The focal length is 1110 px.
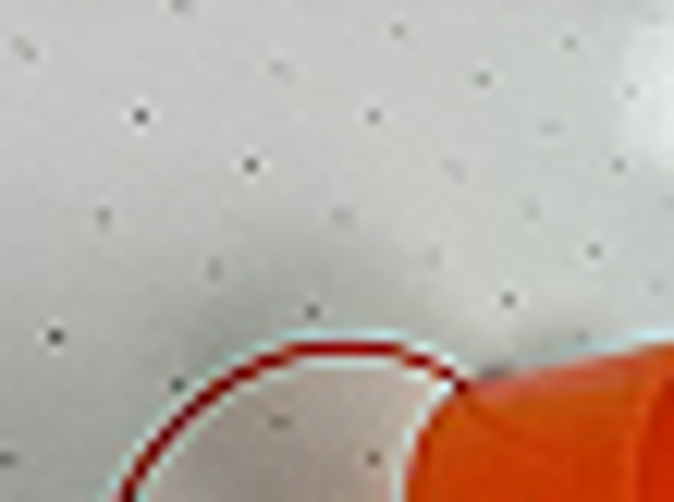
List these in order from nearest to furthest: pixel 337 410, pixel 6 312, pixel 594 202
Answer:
pixel 6 312 < pixel 337 410 < pixel 594 202

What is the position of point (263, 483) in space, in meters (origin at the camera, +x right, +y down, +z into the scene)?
(-0.016, 0.052, 0.252)

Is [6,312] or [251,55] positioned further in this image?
[251,55]

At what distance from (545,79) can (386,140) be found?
59 mm

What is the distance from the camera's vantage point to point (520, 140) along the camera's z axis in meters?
0.30

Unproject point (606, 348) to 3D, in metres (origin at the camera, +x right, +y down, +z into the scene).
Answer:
(0.076, 0.028, 0.308)

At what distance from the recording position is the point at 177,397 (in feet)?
0.80

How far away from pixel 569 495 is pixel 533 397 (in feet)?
0.10

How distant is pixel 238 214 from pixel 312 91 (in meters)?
0.04

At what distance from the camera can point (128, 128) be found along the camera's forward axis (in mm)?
248

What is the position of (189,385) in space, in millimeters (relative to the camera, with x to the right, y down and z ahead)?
(-31, 29, 247)

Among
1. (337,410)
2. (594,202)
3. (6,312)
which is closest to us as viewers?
(6,312)

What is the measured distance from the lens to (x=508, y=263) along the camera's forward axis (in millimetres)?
295

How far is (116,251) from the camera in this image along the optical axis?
243 millimetres

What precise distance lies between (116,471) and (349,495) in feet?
0.18

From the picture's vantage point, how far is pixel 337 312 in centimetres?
26.6

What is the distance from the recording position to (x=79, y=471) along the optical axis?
23.3 centimetres

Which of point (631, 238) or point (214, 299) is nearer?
point (214, 299)

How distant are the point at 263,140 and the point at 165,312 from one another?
0.05 metres

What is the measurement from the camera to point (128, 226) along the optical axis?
24.5 centimetres

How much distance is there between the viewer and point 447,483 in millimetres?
252

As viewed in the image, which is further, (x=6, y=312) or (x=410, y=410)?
(x=410, y=410)
